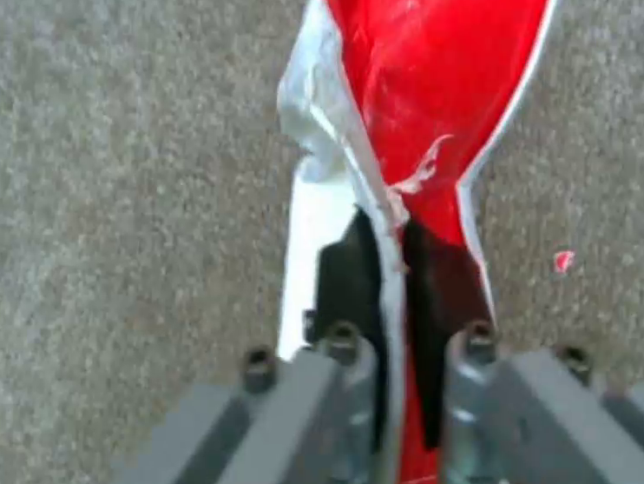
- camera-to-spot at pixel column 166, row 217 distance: 154 mm.
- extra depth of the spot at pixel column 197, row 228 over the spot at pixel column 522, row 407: 79 mm.
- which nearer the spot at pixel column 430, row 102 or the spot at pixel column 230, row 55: The spot at pixel column 430, row 102.
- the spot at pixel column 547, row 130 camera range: 144 mm.
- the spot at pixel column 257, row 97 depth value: 155 mm.
